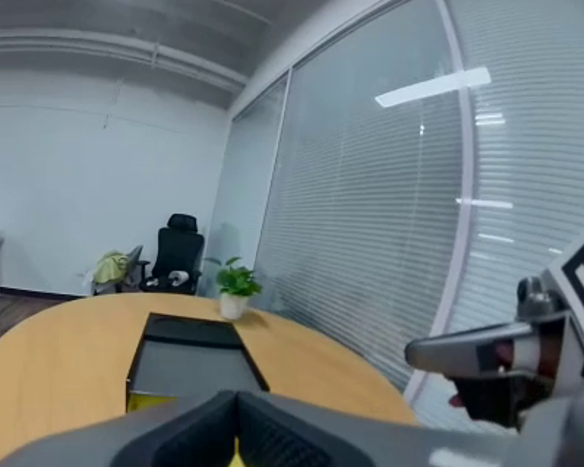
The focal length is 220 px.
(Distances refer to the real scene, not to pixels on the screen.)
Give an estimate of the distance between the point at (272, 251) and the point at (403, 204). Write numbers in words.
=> Seventy-six centimetres
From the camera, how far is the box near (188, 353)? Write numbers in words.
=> Thirty-two centimetres
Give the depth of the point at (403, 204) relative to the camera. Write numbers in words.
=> Seventy-nine centimetres
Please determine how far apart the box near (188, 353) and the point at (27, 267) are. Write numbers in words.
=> Two hundred seventy-eight centimetres
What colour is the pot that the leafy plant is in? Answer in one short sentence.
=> The plant pot is white.
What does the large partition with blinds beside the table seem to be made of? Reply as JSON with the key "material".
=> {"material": "glass"}
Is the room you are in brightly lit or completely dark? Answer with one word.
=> Bright
